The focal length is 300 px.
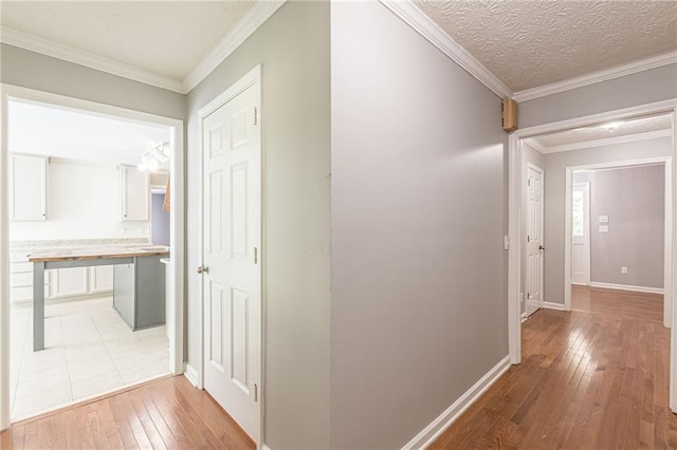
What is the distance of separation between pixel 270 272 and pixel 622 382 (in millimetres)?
2917

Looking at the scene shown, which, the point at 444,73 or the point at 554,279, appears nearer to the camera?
the point at 444,73

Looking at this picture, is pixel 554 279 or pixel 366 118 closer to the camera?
pixel 366 118

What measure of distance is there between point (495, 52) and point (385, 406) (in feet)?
7.47

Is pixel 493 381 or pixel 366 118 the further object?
pixel 493 381

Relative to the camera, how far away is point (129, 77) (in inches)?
90.5

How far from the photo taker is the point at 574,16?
168 centimetres

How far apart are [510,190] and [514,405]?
1708mm

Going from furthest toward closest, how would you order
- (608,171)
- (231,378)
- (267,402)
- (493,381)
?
(608,171) > (493,381) > (231,378) > (267,402)

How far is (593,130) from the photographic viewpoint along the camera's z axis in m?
3.83

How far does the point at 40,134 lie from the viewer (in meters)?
3.88

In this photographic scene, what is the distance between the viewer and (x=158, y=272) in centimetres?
376

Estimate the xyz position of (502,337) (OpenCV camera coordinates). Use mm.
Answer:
(1427, 977, 2641)

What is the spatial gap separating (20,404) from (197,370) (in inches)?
45.2

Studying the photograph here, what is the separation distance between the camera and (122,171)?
557 cm

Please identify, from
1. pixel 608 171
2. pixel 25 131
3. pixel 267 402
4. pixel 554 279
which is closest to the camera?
pixel 267 402

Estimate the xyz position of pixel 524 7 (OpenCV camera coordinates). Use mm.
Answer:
(979, -1147, 1605)

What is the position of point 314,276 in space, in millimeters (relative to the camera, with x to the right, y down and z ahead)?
(-105, 226, 1341)

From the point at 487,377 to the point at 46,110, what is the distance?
4870mm

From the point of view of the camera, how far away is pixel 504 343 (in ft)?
8.72

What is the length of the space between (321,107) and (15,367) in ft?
11.6

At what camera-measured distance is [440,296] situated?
1865 mm

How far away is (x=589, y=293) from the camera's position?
18.3ft
